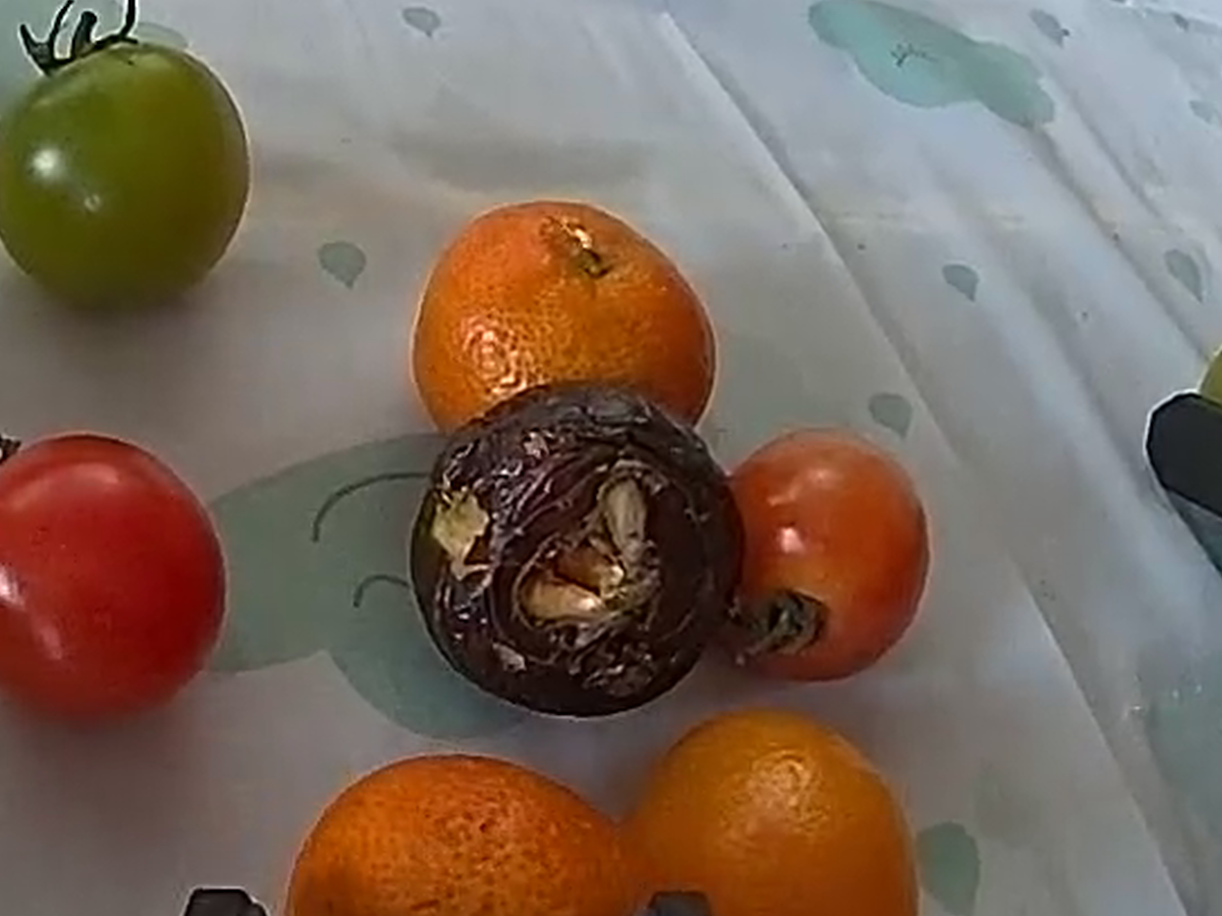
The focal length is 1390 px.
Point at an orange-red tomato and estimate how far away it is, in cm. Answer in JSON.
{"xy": [845, 543], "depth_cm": 16.9}
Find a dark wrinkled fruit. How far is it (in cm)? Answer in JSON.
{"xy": [579, 543], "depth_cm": 15.4}
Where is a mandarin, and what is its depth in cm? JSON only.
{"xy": [568, 320], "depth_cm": 17.1}
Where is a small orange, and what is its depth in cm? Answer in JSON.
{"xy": [466, 885], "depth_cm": 12.4}
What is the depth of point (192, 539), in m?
0.15
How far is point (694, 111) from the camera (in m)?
0.25
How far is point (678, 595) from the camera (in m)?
0.16
